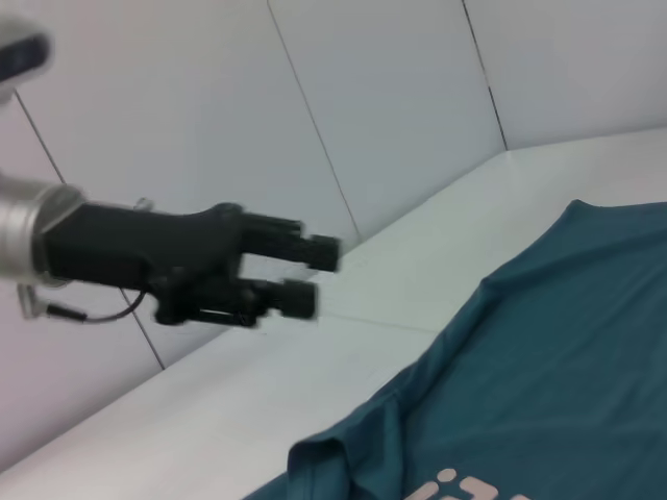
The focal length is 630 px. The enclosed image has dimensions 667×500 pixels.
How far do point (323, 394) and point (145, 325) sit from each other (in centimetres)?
35.8

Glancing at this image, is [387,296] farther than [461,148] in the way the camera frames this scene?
No

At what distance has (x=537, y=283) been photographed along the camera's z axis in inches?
26.40

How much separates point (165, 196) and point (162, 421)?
0.315 meters

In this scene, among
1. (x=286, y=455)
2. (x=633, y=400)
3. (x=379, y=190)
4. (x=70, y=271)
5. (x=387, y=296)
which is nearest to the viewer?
(x=70, y=271)

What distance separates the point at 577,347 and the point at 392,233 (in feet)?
1.731

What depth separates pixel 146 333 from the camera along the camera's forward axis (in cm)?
88.8

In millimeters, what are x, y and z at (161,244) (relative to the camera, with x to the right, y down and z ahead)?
(-110, -5, 390)

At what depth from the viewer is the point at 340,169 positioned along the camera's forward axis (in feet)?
3.401

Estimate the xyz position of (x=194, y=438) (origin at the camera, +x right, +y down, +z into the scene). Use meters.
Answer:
(-0.151, 0.193, 0.661)

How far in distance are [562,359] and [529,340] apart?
0.162ft

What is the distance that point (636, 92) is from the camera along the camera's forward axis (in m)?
1.004

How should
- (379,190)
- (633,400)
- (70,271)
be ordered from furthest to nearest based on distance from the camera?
1. (379,190)
2. (633,400)
3. (70,271)

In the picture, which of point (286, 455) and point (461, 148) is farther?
point (461, 148)

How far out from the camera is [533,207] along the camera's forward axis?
0.889 m

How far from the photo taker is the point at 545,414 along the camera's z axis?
1.546ft

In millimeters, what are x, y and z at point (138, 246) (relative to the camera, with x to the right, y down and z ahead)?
(-123, -4, 387)

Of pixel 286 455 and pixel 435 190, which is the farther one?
pixel 435 190

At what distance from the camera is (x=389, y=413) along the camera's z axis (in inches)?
21.49

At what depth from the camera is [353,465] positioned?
501mm

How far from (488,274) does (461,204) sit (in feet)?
1.020

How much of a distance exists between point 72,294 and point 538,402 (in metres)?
0.611

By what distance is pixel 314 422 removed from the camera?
1.944 ft
